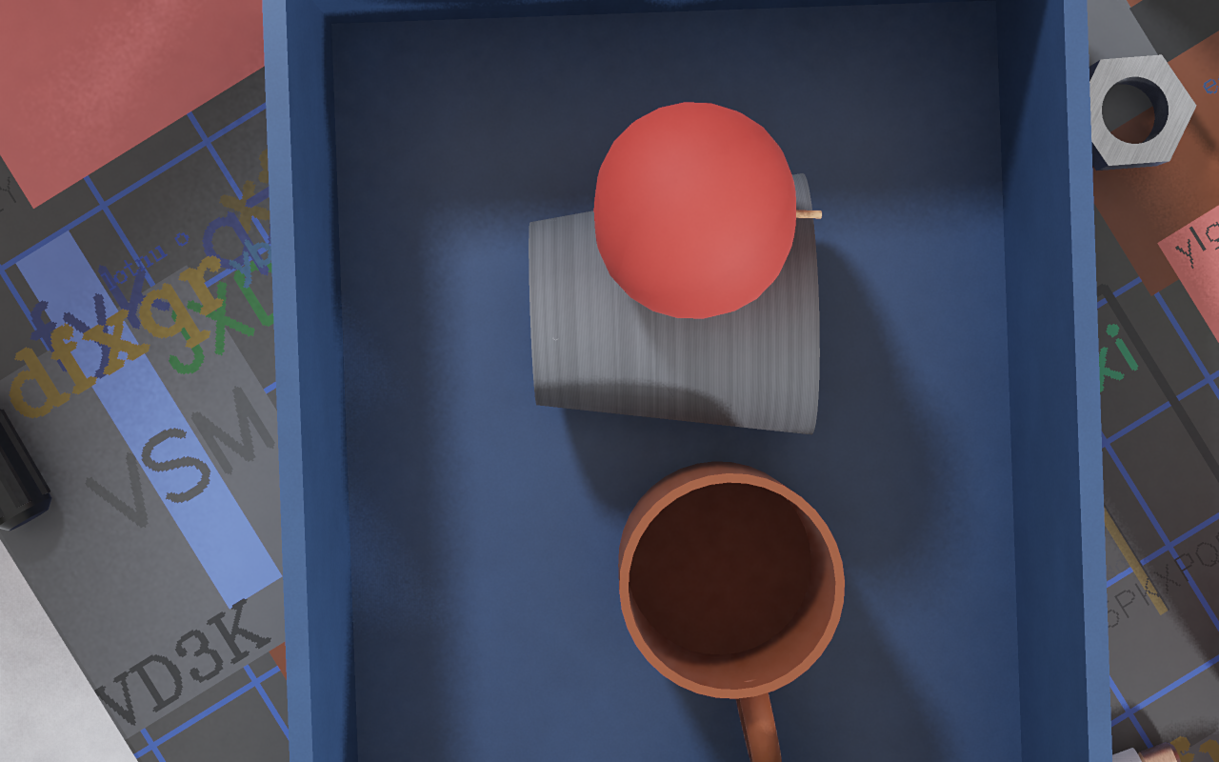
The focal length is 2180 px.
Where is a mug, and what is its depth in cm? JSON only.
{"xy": [730, 588], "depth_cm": 80.3}
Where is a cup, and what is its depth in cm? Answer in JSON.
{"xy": [669, 353], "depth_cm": 72.6}
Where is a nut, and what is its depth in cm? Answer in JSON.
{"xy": [1163, 101], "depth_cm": 79.4}
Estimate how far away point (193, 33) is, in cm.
80.9
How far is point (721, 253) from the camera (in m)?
0.663
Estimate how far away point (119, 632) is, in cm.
81.1
